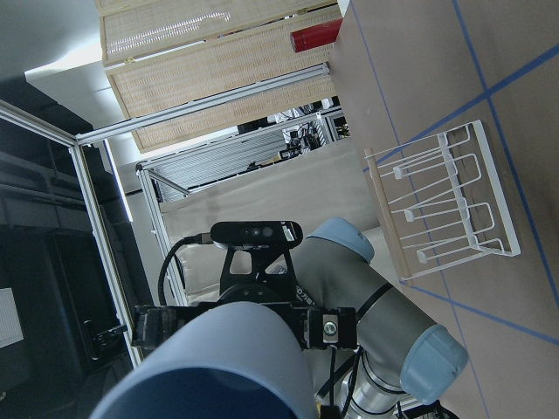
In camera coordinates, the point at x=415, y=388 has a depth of 17 in.
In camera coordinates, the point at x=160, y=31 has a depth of 68 in.
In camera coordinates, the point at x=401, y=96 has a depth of 36 in.
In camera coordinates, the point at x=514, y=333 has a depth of 29 in.
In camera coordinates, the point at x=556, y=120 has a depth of 19 in.
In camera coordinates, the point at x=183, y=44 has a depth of 67 in.
